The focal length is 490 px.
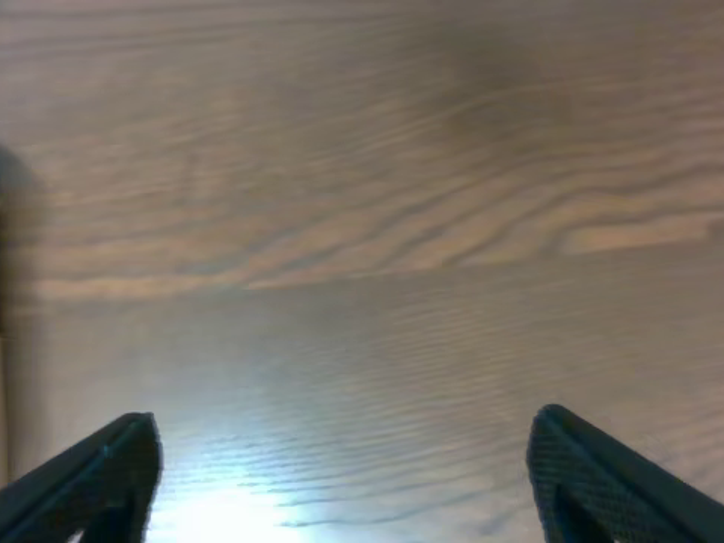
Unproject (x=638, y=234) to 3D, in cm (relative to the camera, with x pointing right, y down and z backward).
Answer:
(19.0, -2.5, -34.3)

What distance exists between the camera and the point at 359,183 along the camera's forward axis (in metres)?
0.350

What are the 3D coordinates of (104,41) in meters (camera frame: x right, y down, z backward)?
(-0.198, -0.177, -0.365)

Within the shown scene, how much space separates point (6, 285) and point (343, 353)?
255 mm

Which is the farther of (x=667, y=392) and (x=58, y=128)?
(x=58, y=128)

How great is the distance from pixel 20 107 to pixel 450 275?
0.349 m

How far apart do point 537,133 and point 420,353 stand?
6.94 inches

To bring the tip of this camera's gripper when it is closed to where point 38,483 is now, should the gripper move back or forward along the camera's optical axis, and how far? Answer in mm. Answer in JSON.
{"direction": "back", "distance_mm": 32}

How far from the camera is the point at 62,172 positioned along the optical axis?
1.169 ft

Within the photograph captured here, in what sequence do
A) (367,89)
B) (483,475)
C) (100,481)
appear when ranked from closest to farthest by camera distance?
(100,481) → (483,475) → (367,89)

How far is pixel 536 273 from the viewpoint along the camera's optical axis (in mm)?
342

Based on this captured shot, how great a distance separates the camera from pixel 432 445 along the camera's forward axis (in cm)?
33.3

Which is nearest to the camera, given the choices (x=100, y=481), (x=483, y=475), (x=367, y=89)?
(x=100, y=481)

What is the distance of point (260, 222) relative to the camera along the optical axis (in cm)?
34.9

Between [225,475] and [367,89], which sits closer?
[225,475]

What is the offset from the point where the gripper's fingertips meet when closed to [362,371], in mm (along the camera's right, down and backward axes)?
(5, 35, -244)

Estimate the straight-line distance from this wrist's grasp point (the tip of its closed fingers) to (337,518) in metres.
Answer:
0.270

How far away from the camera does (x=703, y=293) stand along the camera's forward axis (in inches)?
13.32

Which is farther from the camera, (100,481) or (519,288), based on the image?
(519,288)

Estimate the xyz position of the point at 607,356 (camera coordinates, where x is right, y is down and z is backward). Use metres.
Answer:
(0.165, 0.057, -0.336)

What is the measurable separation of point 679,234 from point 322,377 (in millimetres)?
264

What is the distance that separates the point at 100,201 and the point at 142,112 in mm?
74

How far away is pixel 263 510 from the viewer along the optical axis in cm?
33.1

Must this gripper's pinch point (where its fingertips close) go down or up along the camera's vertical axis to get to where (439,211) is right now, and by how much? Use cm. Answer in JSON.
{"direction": "up", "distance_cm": 7.6}

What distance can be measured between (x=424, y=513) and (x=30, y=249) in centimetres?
34.0

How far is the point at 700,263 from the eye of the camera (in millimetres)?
340

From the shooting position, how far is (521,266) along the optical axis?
0.342 meters
